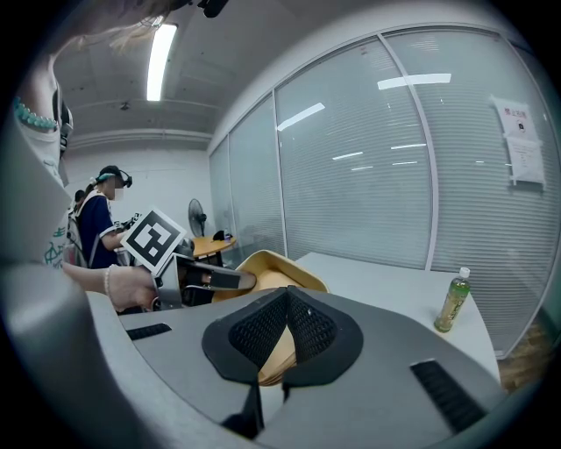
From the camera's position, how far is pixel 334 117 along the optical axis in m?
0.732

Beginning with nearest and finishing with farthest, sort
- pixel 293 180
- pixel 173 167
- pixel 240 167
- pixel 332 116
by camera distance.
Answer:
pixel 332 116, pixel 293 180, pixel 240 167, pixel 173 167

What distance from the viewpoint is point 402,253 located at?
599 mm

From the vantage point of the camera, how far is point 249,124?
1362mm

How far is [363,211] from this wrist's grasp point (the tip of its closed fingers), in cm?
80.2

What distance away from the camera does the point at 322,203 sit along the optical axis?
92.4 centimetres

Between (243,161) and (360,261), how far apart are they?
1635mm

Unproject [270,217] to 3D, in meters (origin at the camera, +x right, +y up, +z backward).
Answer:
(-0.149, 0.057, -1.337)

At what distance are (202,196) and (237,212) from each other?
1368 millimetres

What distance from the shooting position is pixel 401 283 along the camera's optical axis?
47.5 centimetres

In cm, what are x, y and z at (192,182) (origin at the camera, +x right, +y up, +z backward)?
(-195.6, 85.8, -240.5)

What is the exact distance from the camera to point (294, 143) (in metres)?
0.995

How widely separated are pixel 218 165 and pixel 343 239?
233.0cm

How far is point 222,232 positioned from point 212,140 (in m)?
1.972

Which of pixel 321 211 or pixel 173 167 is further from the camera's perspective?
pixel 173 167

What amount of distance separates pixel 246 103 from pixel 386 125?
1.657m

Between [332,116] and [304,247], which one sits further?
[304,247]

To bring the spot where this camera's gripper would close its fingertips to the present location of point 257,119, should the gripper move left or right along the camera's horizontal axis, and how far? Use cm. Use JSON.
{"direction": "left", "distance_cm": 30.6}

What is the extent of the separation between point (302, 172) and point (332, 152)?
27.4 centimetres

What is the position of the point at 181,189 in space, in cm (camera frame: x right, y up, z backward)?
(-215.5, 69.7, -229.4)

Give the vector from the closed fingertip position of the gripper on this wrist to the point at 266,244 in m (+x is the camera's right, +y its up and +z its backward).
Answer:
(-0.207, -0.179, -1.357)

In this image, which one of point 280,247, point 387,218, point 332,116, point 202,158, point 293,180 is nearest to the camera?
point 387,218

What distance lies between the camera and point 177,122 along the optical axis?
1.910 metres

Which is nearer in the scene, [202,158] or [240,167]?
[240,167]

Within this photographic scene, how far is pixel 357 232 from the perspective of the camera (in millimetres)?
780

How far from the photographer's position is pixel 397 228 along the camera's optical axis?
24.05 inches

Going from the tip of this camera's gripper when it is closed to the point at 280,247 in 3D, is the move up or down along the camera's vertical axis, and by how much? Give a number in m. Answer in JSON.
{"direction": "down", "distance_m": 0.189}
